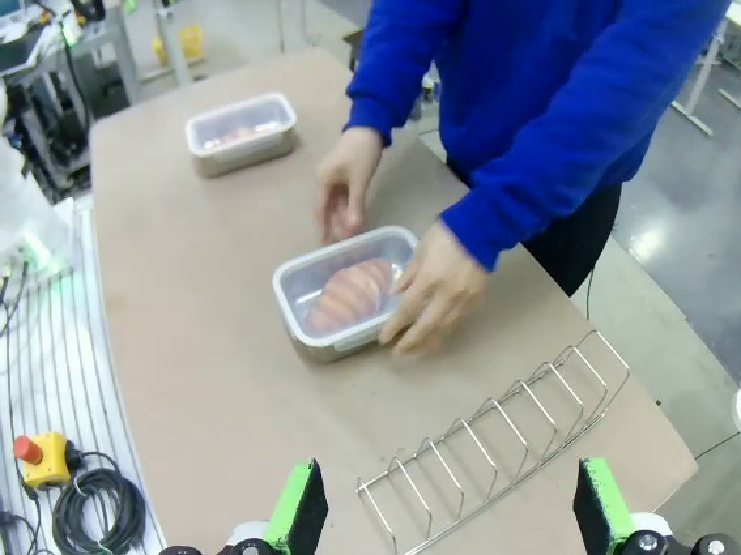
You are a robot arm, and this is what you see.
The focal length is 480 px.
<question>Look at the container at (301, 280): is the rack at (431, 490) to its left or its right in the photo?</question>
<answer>Right.</answer>
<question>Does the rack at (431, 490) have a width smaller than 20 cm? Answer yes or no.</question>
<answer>Yes.</answer>
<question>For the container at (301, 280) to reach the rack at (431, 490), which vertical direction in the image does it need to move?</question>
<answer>Down.</answer>
